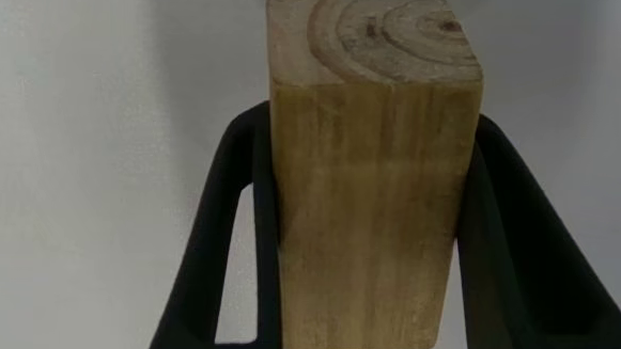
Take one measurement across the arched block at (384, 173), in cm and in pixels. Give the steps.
Physical size ≈ 2.8 cm
Endpoints: (276, 177), (467, 170)
Size in the image = √((467 - 276)² + (177 - 170)²) = 191 px
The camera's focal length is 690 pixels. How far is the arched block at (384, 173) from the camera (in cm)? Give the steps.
Distance = focal length × physical size / size in the image = 690 × 2.8 / 191 = 10.1 cm
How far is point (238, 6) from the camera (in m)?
0.13
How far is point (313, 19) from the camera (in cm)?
10.7
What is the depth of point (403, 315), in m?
0.12
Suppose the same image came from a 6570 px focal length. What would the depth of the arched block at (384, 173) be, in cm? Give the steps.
Distance = focal length × physical size / size in the image = 6570 × 2.8 / 191 = 96.3 cm
